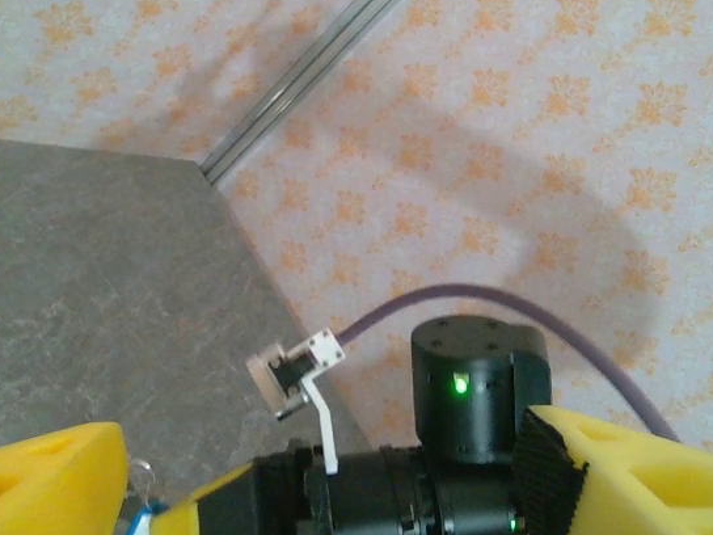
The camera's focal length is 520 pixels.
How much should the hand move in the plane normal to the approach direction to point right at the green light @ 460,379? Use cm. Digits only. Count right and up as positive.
[6.9, -9.7]

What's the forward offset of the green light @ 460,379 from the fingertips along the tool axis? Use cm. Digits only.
12.9

